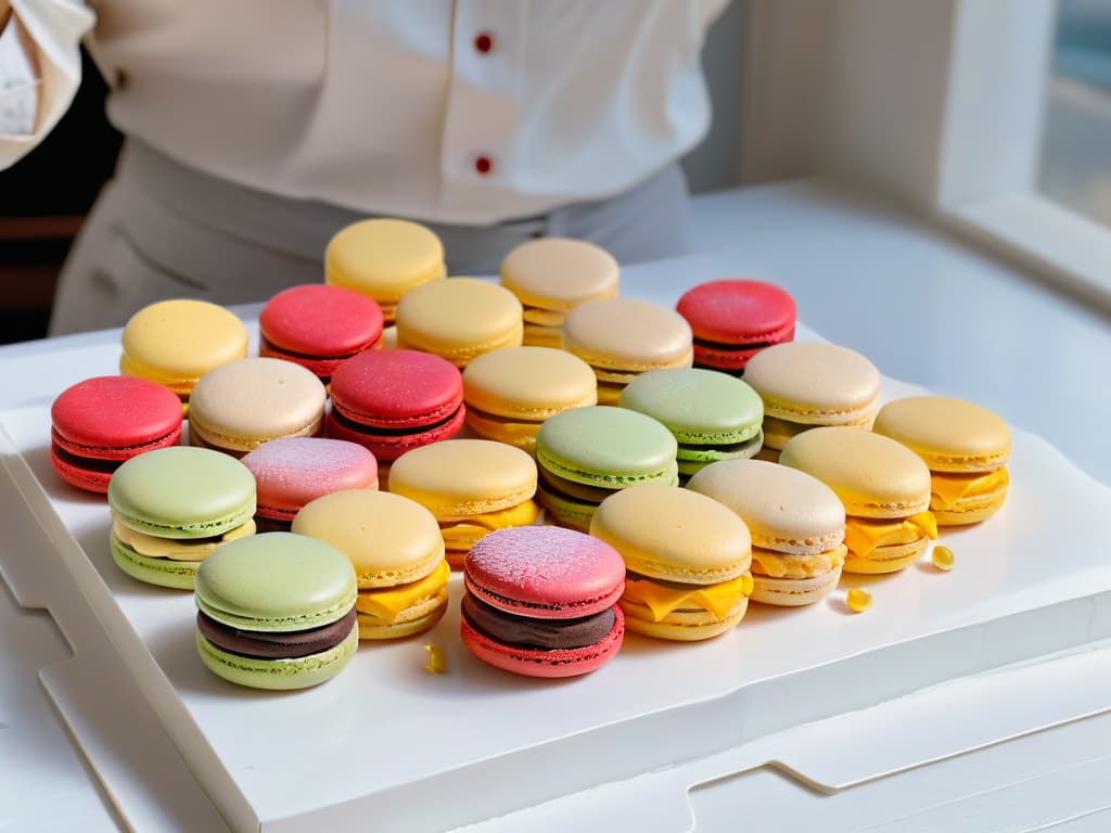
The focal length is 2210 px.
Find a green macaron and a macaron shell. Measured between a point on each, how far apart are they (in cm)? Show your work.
Green macaron: at (277, 611), depth ≈ 62.1 cm
Macaron shell: at (546, 657), depth ≈ 63.3 cm
Difference across the image ≈ 7.7 cm
Depth difference = 63.3 - 62.1 = 1.2 cm
Straight-line distance = √(difference across the image² + depth difference²) = √(7.7² + 1.2²) = 7.8 cm
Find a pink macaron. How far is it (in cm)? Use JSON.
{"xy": [543, 601], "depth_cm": 63.0}
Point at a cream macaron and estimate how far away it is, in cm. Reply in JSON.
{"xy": [782, 526], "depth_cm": 66.9}
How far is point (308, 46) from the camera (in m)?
0.905
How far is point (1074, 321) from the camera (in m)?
0.951
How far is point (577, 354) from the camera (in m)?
0.778
